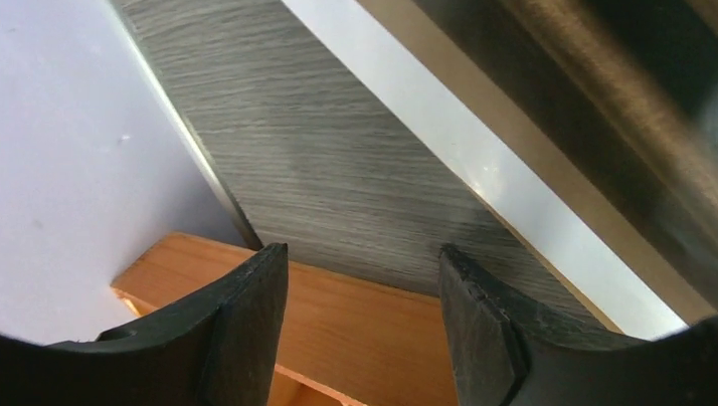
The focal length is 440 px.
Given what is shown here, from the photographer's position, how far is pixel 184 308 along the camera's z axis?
90mm

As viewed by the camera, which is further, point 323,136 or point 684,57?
point 323,136

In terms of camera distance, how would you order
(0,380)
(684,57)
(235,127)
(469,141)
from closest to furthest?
(0,380) → (684,57) → (469,141) → (235,127)

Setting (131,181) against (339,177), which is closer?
(339,177)

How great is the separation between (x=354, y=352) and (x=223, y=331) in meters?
0.087

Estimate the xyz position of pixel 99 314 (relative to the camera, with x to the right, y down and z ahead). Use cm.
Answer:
(-14.8, 6.3, 25.1)

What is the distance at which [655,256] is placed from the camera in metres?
0.105

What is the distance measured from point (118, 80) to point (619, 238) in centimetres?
25.3

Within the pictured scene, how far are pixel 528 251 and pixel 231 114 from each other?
0.376 feet

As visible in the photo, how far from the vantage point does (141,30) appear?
15.9cm

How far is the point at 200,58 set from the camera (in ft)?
0.496

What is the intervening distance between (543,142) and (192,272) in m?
0.198

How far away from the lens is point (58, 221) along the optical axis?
0.229 metres

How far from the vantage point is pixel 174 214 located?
27.9 cm

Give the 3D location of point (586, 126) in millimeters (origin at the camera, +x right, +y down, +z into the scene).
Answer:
(50, -17, 93)

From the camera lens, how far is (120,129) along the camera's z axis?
0.247 m

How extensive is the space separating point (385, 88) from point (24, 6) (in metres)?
0.197

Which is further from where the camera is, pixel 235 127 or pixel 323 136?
pixel 235 127

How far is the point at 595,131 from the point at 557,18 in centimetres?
2.6

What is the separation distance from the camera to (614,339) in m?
0.068

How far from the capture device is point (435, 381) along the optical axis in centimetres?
14.3

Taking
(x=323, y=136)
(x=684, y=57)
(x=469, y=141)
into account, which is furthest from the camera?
(x=323, y=136)

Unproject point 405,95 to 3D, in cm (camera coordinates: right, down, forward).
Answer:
(1.2, -2.8, 11.5)
